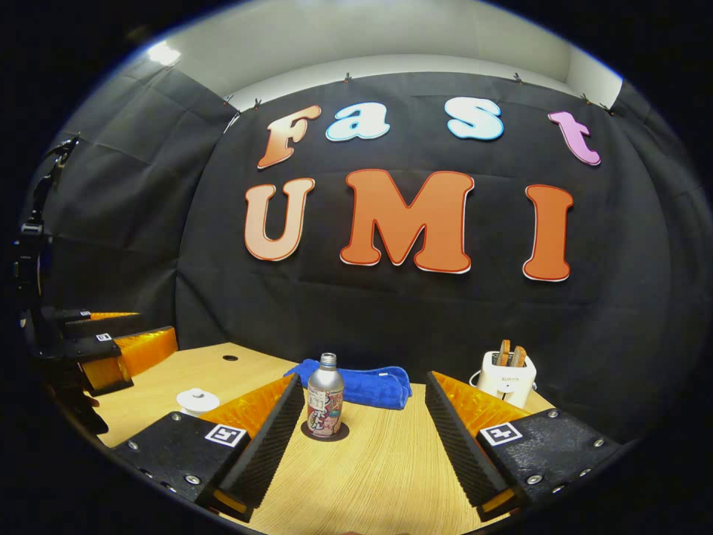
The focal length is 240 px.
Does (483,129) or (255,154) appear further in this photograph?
(255,154)

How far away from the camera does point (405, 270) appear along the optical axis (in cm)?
61.8

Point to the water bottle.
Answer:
(324, 396)

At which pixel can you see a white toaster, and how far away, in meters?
(507, 380), 0.334 meters

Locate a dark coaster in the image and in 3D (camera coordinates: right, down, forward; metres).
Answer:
(341,434), at (-0.031, 0.352, 0.344)

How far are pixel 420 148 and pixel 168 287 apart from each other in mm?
1134

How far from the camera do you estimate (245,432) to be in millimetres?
64

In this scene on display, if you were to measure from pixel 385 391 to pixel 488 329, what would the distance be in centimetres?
32.5

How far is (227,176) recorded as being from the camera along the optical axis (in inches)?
35.62

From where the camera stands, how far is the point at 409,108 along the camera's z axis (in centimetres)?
67.6

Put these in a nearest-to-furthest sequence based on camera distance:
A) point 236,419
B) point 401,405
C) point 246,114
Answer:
point 236,419 < point 401,405 < point 246,114

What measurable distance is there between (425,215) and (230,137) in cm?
116.4

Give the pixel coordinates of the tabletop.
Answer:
[368, 475]

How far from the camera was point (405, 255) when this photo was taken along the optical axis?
61.3 centimetres

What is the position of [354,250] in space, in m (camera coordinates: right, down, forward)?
(-0.005, -0.052, 0.661)

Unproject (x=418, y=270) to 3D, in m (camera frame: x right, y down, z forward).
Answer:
(0.160, 0.007, 0.605)

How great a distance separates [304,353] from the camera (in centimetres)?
72.1

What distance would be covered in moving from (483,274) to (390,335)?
0.31m

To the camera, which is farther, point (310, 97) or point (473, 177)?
point (310, 97)

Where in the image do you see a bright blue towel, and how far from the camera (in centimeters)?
[368, 383], 58.5 centimeters

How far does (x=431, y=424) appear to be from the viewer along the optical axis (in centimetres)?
38.5

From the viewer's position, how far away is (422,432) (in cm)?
35.6
